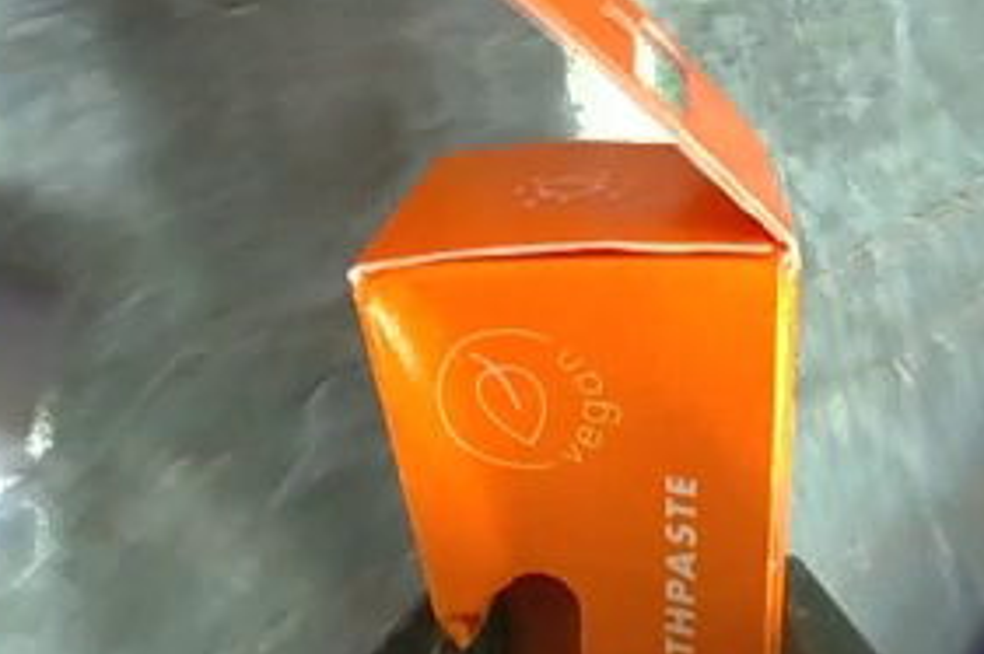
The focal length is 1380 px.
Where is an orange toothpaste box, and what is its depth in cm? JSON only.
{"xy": [572, 302], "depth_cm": 9.5}
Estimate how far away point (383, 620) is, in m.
0.176
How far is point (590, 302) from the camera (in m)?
0.095
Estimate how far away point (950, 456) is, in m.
0.194
